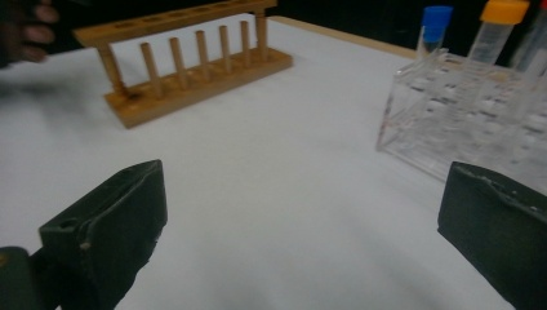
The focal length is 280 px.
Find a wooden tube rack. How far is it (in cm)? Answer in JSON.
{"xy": [143, 101], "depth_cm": 30.0}
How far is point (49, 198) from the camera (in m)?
0.211
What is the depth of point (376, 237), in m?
0.183
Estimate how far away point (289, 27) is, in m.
0.556
